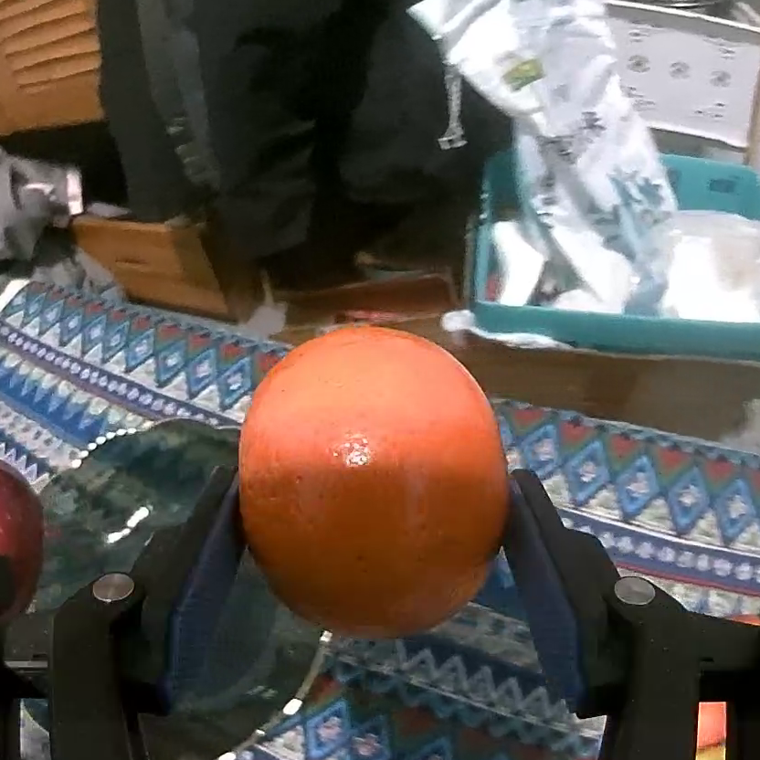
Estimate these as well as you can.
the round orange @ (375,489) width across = 5cm
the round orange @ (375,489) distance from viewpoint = 9cm
